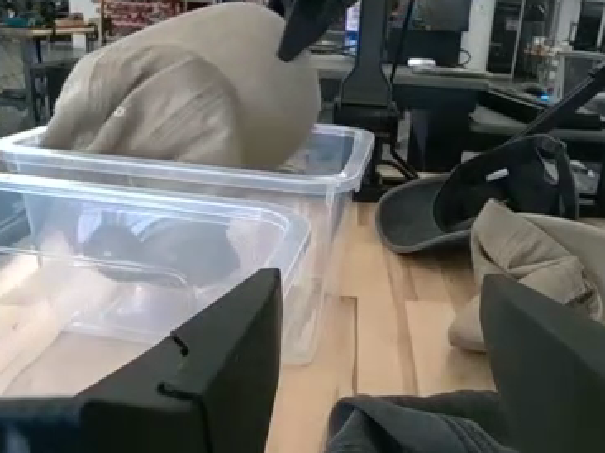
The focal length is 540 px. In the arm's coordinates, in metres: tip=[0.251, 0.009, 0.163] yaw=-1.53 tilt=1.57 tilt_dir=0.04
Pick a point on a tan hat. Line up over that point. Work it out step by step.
Tan hat: pixel (187, 95)
Where the gripper would land: below the image
Gap right in the image ≈ -0.111 m
Gap up in the image ≈ 0.252 m
Image right, in the arm's axes = (cos(yaw), sin(yaw)) = (cos(-1.53), sin(-1.53)) = (0.041, -0.999)
Image up, in the arm's axes = (-sin(yaw), cos(yaw)) = (0.999, 0.041)
Move = gap right × image right + gap up × image up = -0.111 × (0.041, -0.999) + 0.252 × (0.999, 0.041) = (0.247, 0.121) m
Target = tip + move = (0.251, 0.009) + (0.247, 0.121) = (0.498, 0.130) m
Length of the move = √(0.247² + 0.121²) = 0.275 m
Lined up before moving (within 0.02 m)? 0.275 ≥ 0.02, so no
